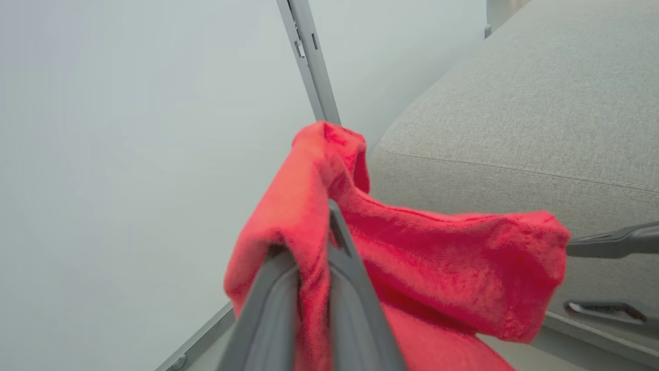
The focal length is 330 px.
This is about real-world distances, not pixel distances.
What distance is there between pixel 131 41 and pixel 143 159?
174 mm

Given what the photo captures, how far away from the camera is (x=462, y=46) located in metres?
1.222

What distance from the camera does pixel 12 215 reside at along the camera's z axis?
0.378 meters

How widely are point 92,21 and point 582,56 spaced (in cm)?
69.8

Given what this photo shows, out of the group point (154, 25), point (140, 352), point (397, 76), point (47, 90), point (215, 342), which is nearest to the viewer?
point (47, 90)

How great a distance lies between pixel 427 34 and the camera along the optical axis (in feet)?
3.387

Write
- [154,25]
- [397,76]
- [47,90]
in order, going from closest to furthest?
[47,90] → [154,25] → [397,76]

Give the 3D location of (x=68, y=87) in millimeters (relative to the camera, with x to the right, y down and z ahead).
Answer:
(-348, -132, 401)

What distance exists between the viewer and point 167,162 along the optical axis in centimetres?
52.3

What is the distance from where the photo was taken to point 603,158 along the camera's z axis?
0.359 metres

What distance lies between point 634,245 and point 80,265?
0.607 meters

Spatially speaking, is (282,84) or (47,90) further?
(282,84)

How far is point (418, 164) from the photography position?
0.497 m

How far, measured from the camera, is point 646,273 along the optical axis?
33.6 centimetres

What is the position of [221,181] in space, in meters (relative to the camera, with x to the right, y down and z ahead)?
(-0.205, -0.007, 0.609)

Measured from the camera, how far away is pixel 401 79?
982mm

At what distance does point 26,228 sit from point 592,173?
68.8cm

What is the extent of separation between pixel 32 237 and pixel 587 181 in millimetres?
682

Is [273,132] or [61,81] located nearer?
[61,81]

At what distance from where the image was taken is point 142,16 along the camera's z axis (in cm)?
45.2

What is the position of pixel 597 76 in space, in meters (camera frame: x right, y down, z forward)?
(0.351, -0.143, 0.445)

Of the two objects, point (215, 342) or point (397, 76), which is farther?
point (397, 76)

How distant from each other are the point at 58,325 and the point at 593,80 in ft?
2.705
